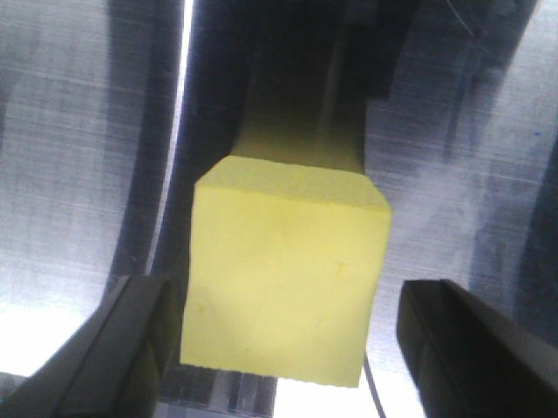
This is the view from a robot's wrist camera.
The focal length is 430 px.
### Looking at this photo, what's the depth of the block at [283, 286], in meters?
0.126 meters

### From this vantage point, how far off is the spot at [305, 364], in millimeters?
130 millimeters

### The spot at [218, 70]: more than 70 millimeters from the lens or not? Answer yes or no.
Yes

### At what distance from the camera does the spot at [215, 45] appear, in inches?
6.5 inches

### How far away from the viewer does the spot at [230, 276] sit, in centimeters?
12.6 centimeters

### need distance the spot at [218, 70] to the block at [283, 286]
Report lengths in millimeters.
89 millimeters

